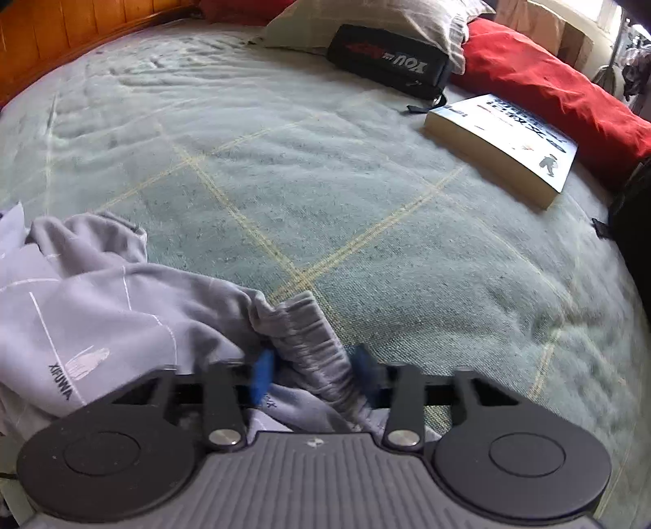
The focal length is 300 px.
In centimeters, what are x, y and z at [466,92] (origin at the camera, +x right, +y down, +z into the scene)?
(28.2, -35.3, 43.8)

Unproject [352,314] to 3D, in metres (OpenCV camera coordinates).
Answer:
(0.021, 0.020, 0.174)

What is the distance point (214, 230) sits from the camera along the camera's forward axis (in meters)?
0.201

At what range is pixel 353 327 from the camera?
17.0 centimetres

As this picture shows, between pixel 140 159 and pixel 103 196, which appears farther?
pixel 140 159

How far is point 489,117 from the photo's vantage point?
0.329 metres

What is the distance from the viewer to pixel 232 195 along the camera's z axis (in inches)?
8.73

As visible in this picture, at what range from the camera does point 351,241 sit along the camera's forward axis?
205 millimetres

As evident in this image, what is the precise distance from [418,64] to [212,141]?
0.333 meters

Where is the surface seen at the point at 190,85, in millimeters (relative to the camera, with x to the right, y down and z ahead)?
(-193, -298, 364)

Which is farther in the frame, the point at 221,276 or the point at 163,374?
the point at 221,276

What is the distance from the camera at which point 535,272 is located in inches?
8.07

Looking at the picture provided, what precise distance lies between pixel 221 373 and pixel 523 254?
0.813ft

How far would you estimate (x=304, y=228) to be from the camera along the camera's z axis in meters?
0.208

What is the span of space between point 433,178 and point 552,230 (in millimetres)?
141

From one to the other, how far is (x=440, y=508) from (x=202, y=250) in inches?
7.54

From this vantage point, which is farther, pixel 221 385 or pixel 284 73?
pixel 284 73

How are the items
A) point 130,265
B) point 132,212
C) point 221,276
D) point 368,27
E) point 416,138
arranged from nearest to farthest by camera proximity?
point 130,265, point 221,276, point 132,212, point 416,138, point 368,27

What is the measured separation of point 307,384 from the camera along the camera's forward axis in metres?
0.127

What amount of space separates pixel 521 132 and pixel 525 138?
1.5cm

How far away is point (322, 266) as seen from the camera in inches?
7.51

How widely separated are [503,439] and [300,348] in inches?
3.70

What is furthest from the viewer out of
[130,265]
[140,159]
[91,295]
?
[140,159]
